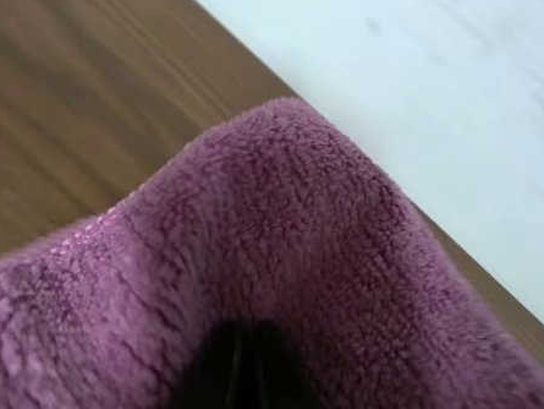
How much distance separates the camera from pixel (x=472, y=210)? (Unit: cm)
~27.4 centimetres
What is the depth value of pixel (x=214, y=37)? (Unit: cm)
~25.1 centimetres
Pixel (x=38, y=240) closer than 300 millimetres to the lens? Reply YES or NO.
YES
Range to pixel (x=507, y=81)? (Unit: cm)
~22.6 centimetres
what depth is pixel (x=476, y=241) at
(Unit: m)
~0.282 metres
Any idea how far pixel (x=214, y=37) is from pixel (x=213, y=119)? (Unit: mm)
~65 millimetres
